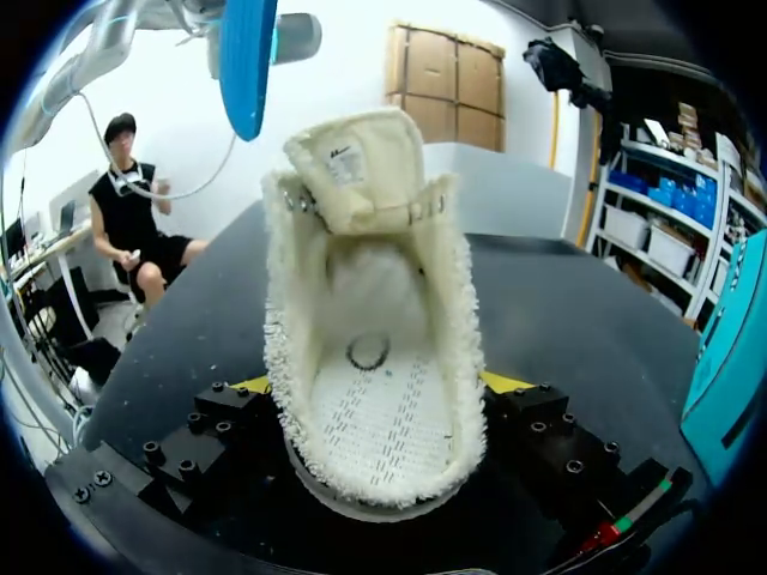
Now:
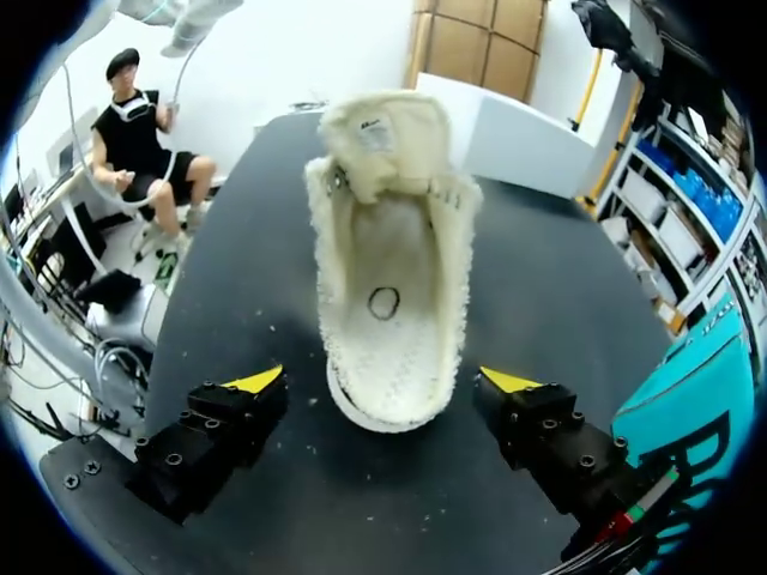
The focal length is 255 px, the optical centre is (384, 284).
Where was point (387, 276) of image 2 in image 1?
[372, 322]
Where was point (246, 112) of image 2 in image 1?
[236, 201]
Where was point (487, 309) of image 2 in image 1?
[501, 349]
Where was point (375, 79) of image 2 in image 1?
hidden
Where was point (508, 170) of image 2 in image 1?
[494, 221]
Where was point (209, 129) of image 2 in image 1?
[201, 217]
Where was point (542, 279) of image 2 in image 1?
[554, 311]
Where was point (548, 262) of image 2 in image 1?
[555, 295]
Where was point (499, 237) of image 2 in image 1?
[497, 280]
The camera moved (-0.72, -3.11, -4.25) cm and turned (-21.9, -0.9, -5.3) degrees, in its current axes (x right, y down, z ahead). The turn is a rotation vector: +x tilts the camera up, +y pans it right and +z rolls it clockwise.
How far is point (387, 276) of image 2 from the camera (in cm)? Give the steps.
Same point in image 1: (372, 322)
Lens distortion: small
Without the rotation = (372, 322) rotated by (21.9, 0.9, 5.3) degrees = (377, 222)
Disparity in y = 222 - 276 = -54 px
Pixels from centre = 222 - 284 = -62 px
Depth = (focal length * move down - pixels from centre * move ahead) / disparity = (255 * (-3.11) - (-62) * (-4.25)) / (-54) = (-793.05 - 263.5) / (-54) = -1056.55 / (-54) = 19.6 cm
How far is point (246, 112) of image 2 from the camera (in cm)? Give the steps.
Same point in image 1: (236, 201)
Lens distortion: too large to triangulate
Depth by eye ≈ 112.4 cm
